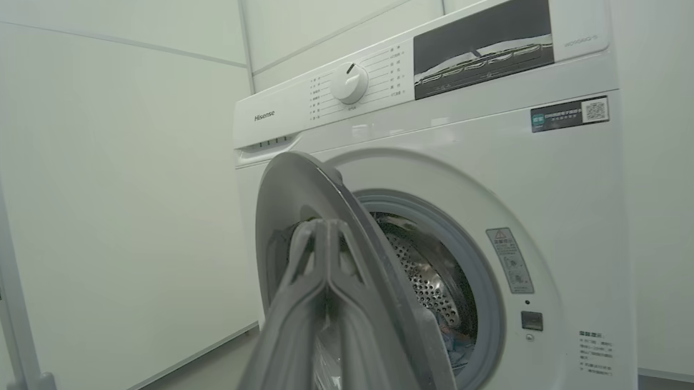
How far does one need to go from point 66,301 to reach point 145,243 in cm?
28.4

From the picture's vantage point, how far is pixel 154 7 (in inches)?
46.10

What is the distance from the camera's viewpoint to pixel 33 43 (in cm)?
90.6

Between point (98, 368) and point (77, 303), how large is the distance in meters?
0.23

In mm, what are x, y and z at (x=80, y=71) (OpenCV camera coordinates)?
(-806, -377, 996)

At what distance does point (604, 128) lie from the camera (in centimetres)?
35.1

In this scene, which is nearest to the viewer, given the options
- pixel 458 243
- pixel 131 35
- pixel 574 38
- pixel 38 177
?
pixel 574 38

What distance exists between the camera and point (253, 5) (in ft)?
4.72

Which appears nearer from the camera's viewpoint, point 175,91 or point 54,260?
point 54,260

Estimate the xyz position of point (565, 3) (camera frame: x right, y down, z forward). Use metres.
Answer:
(0.213, -0.187, 0.368)

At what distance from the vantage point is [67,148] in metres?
0.96

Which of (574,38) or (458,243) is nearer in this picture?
(574,38)

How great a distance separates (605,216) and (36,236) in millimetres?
1265

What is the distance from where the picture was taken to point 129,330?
1.06m

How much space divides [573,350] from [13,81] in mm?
1347

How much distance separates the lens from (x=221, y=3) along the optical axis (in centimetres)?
137.9

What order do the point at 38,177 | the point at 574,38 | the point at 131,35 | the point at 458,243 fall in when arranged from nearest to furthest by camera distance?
1. the point at 574,38
2. the point at 458,243
3. the point at 38,177
4. the point at 131,35

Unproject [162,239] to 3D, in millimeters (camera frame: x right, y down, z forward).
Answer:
(-653, 154, 1164)

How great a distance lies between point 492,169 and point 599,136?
0.10 meters

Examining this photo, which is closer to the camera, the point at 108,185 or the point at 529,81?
the point at 529,81

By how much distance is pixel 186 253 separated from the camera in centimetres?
122.5

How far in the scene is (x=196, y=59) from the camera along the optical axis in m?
1.29

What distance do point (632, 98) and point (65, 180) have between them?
60.38 inches
